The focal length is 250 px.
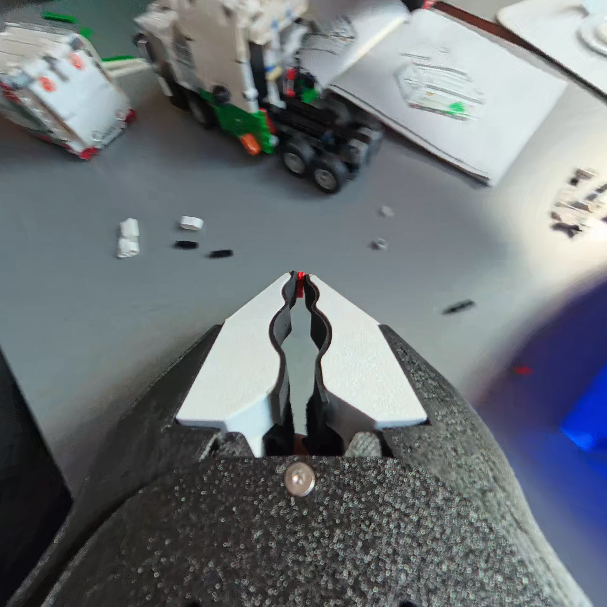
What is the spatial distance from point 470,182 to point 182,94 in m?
0.279

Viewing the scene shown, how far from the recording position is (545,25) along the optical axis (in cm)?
29.8

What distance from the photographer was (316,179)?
218mm

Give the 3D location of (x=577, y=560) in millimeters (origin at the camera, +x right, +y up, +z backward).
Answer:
(144, -135, -134)

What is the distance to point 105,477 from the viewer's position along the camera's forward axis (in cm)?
5.3

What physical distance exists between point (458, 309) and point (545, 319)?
60mm

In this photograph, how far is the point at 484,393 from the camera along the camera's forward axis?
16.5 cm

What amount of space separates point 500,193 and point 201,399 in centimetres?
27.8

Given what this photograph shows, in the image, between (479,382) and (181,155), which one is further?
(181,155)

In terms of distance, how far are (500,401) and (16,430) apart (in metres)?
0.320

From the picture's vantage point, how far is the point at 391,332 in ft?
0.304

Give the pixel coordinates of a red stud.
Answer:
[300,283]

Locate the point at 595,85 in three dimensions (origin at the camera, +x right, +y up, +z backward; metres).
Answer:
(0.297, 0.222, -0.259)

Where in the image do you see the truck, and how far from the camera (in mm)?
(243, 82), 182 mm

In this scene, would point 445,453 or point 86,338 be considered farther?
point 86,338

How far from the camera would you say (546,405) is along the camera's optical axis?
161 mm

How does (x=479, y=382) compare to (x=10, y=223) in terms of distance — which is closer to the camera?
(x=479, y=382)

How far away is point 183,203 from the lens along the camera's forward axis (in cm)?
22.7

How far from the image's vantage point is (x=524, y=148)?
238 millimetres
